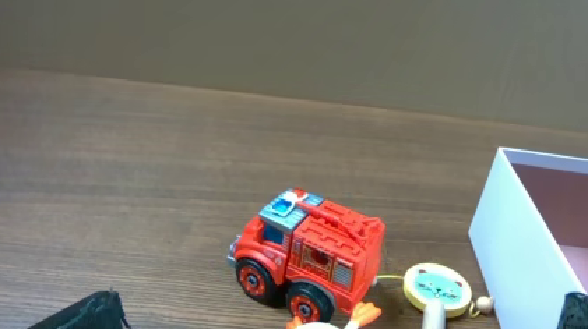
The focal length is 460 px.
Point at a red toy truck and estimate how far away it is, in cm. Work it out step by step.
Position in the image: (306, 251)
Edge pixels: (243, 232), (374, 282)
Size in the image = √((374 - 243)² + (282 - 232)²) = 140 px
Actual size ≈ 9.5 cm
Depth = focal length × actual size / size in the image = 460 × 9.5 / 140 = 31.2 cm
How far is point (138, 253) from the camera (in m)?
0.336
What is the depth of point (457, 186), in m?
0.483
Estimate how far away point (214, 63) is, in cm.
59.2
